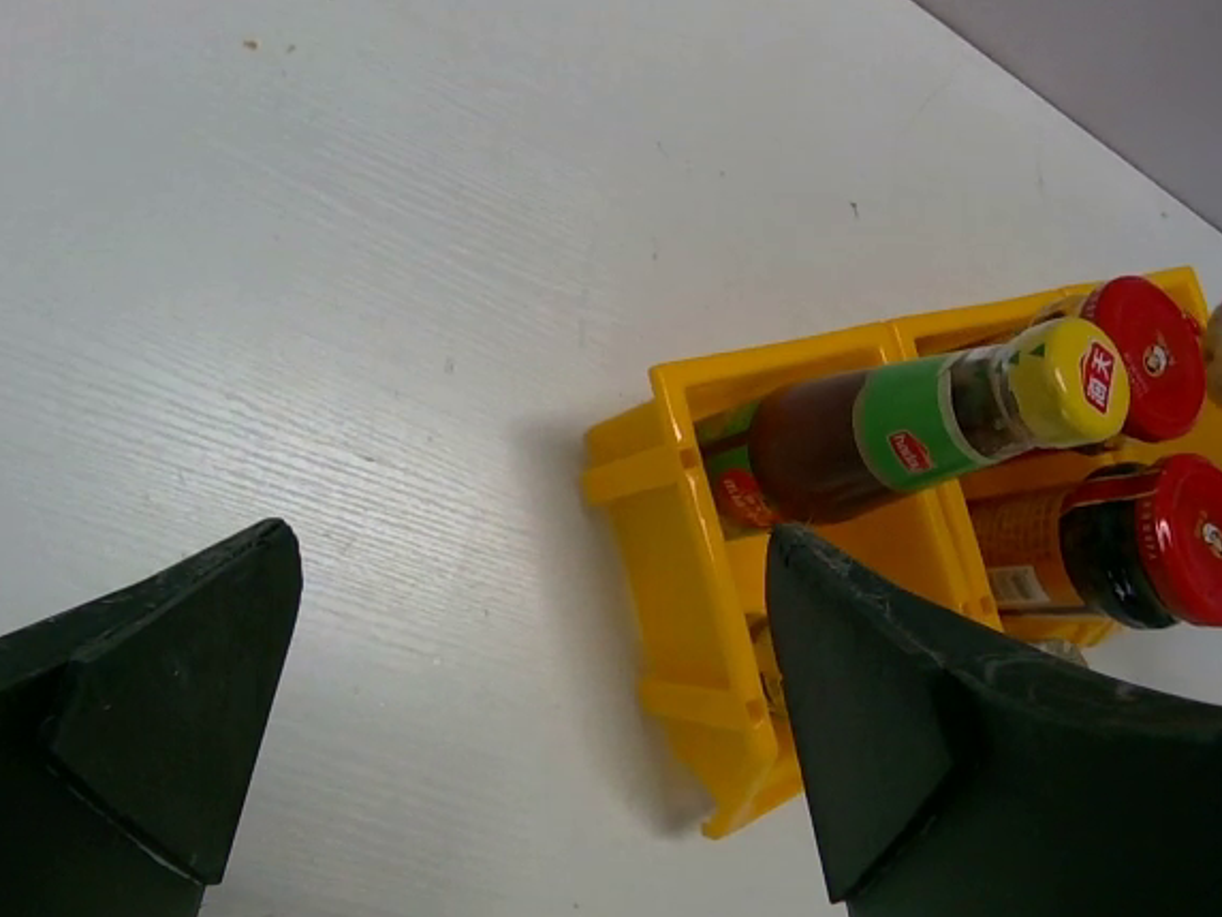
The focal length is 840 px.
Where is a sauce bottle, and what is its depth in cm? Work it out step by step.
Position in the image: (834, 447)
Endpoints: (900, 362), (931, 484)
Size in pixels = √((931 − 900)² + (484 − 362)²) = 126 px
Real size ≈ 3.8 cm
Distance from the camera = focal length × real size / size in pixels = 840 × 3.8 / 126 = 25.3 cm
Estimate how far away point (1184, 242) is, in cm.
60.1
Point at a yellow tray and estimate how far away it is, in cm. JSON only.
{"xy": [695, 578], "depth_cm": 29.9}
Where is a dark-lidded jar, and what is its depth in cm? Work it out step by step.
Position in the image: (1141, 546)
Endpoints: (1103, 468), (1132, 628)
Size in pixels = √((1132 − 1103)² + (628 − 468)²) = 163 px
Real size ≈ 6.3 cm
Distance from the camera = focal length × real size / size in pixels = 840 × 6.3 / 163 = 32.5 cm
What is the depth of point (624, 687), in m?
0.349
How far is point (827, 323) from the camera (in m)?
0.438
